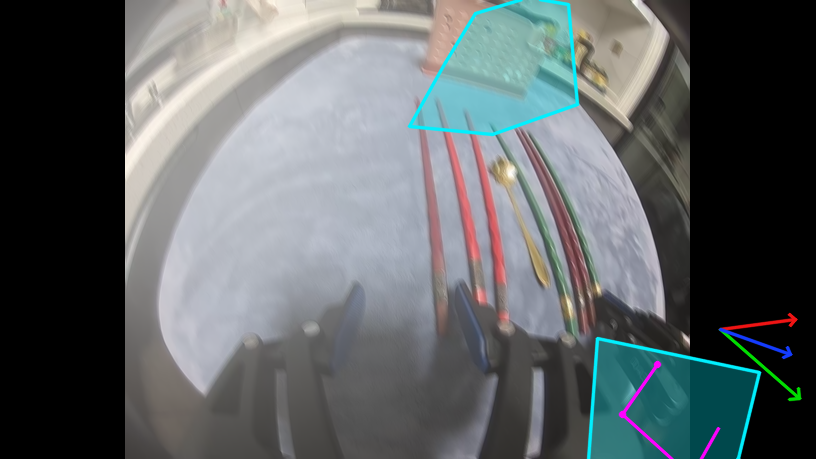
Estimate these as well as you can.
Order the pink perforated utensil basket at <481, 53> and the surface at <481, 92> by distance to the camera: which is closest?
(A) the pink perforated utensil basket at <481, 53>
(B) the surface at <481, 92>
A

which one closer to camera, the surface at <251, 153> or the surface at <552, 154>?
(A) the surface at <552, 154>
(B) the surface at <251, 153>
B

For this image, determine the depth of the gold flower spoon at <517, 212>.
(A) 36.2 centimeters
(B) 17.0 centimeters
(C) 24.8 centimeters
B

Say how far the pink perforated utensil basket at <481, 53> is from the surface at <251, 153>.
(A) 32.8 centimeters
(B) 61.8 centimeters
A

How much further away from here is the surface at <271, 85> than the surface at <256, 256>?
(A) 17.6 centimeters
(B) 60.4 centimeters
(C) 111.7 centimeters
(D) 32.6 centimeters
A

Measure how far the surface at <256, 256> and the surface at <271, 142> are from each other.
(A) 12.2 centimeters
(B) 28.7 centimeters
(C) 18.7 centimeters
A

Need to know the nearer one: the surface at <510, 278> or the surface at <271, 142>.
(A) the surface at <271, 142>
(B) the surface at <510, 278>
B

